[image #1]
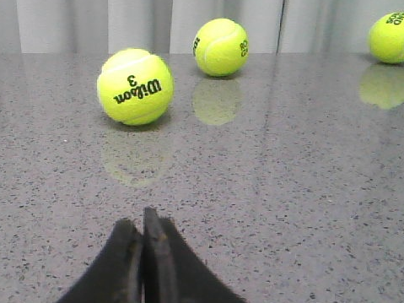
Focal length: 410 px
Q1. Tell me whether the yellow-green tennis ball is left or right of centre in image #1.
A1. Left

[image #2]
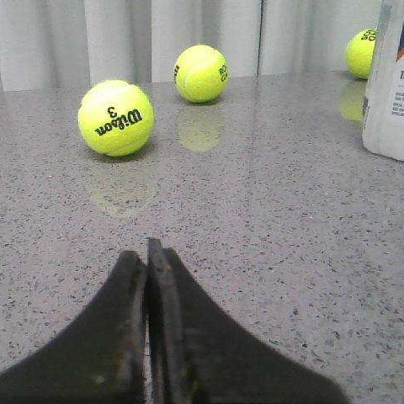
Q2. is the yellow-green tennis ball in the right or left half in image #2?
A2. Left

